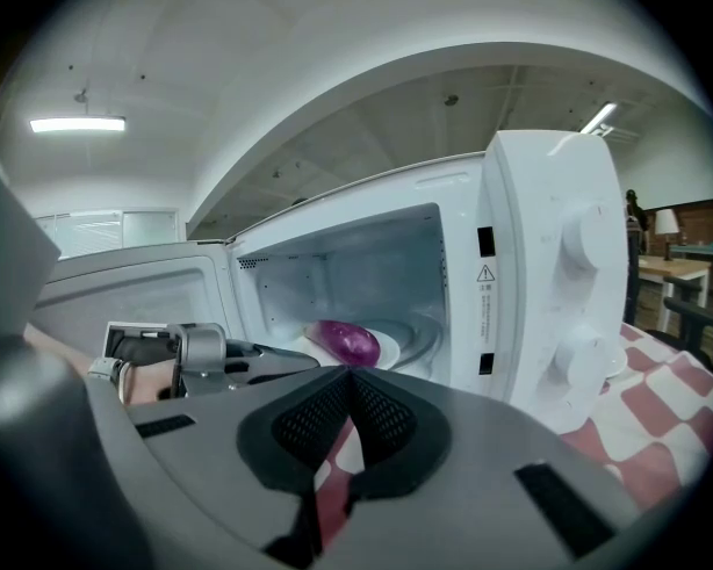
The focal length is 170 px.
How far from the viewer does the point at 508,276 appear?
3.88 inches

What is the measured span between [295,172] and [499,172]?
3965 mm

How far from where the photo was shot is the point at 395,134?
8.116 ft

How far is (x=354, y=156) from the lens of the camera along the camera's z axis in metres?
3.01

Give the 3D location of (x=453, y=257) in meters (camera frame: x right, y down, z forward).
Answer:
(0.074, -0.021, 0.123)

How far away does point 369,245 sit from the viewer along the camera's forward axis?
41.4 centimetres

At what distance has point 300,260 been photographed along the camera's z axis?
383 millimetres

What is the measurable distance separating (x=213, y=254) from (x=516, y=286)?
13.28 inches

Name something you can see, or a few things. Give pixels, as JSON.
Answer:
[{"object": "eggplant", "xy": [345, 341]}, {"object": "control knobs", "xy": [578, 239]}]

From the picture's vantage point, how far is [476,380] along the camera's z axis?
128 millimetres

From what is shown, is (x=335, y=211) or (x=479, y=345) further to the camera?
(x=335, y=211)

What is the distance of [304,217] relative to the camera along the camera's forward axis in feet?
0.56

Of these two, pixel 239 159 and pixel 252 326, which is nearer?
pixel 252 326

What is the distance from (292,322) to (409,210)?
1.072 feet

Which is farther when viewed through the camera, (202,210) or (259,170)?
(259,170)

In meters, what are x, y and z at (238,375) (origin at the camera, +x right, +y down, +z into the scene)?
(-0.078, 0.061, 0.096)

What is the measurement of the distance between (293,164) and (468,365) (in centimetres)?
386.2

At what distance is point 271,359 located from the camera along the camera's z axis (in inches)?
5.07
